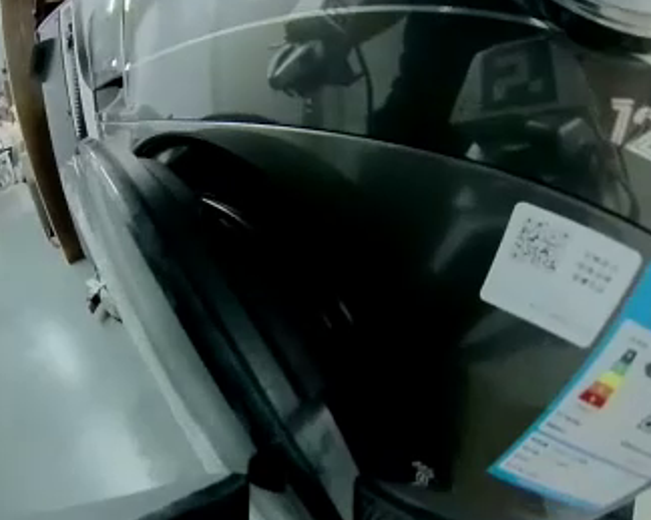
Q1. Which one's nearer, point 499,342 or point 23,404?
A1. point 499,342

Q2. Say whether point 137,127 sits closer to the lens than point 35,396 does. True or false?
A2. true

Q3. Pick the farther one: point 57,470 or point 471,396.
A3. point 57,470

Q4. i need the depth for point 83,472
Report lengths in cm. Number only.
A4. 51.4

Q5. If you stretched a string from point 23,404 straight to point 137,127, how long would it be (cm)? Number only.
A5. 109.0

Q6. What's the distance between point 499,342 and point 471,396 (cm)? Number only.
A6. 3.0

